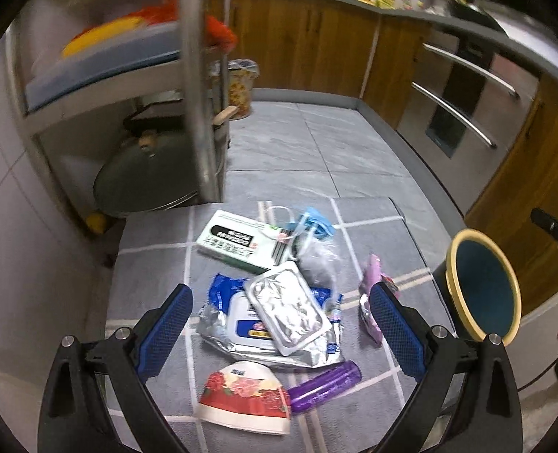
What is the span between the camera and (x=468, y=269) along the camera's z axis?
401 mm

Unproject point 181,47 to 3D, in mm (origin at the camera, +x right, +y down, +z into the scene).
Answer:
(-111, -204, 175)

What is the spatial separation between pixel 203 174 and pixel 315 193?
0.495m

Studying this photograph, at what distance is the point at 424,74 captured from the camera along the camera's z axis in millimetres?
669

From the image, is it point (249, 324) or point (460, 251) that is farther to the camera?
point (460, 251)

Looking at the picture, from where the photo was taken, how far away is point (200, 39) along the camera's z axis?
178 mm

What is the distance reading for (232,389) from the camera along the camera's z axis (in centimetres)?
17.8

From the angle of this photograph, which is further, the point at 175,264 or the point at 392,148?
the point at 392,148

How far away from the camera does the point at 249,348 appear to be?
221mm

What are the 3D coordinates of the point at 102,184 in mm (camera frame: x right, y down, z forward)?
(-402, -94, 386)

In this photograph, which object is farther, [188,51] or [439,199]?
[439,199]

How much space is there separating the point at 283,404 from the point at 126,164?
0.557 meters

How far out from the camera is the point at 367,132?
116.2cm

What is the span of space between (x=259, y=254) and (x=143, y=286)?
0.569 feet

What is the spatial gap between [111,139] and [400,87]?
128.8cm

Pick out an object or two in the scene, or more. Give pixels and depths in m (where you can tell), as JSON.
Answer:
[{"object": "grey mat", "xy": [165, 263], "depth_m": 0.292}, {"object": "pink snack packet", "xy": [372, 272], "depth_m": 0.277}, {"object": "blue face mask", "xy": [314, 225], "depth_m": 0.277}, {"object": "silver foil tray", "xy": [287, 308], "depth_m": 0.235}, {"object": "purple wrapper", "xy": [323, 385], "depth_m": 0.192}, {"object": "crumpled clear bag", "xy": [316, 261]}]

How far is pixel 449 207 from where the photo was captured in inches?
27.35

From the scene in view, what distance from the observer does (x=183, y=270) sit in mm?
290
